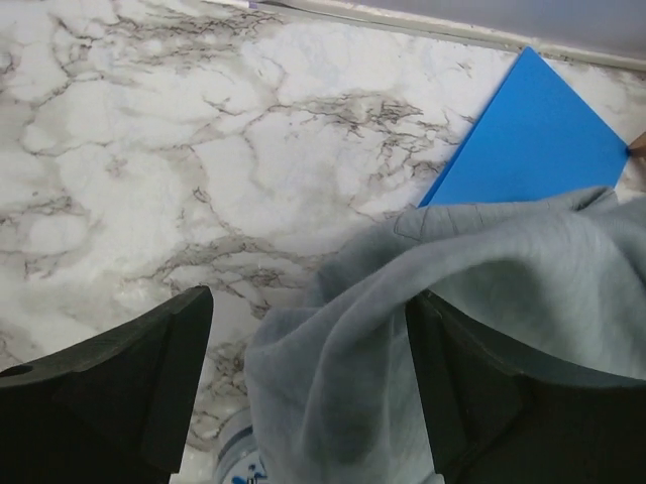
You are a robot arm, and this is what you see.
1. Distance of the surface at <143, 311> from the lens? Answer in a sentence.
The surface at <143, 311> is at a depth of 11.1 inches.
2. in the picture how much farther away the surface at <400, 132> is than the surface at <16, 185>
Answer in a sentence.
The depth of the surface at <400, 132> exceeds that of the surface at <16, 185> by 3.1 inches.
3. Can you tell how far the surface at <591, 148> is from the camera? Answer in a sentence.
Along the camera's viewing axis, the surface at <591, 148> is 15.7 inches out.
